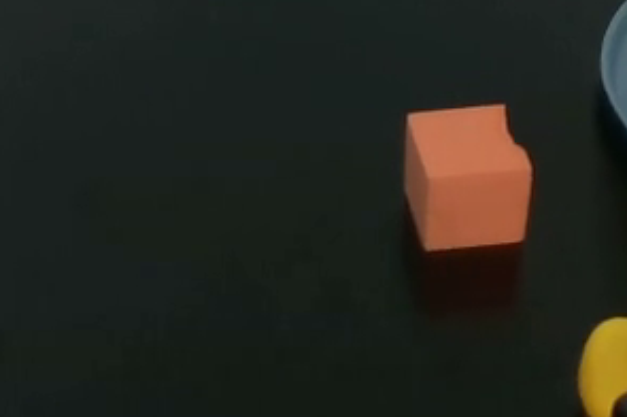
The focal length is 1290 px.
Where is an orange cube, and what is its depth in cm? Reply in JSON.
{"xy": [470, 173], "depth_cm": 50.1}
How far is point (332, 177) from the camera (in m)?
0.561
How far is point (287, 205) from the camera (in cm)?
54.9
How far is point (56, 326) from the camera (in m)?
0.498
